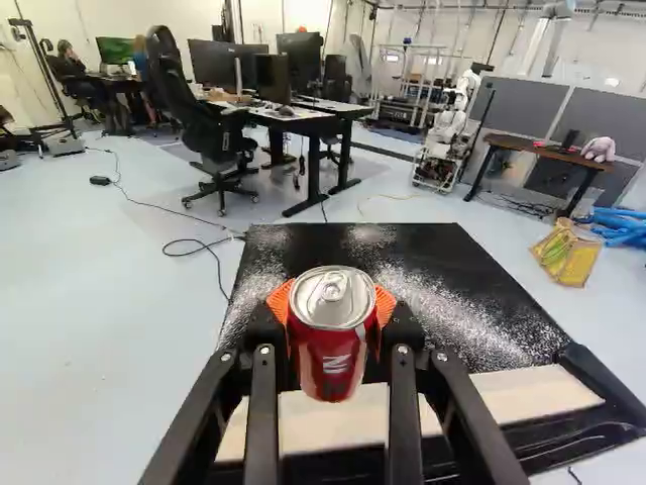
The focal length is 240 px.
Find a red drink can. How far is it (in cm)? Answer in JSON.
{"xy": [333, 298], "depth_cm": 15.1}
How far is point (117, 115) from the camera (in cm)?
382.1
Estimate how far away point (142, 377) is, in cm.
97.1
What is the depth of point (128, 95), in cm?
397.3
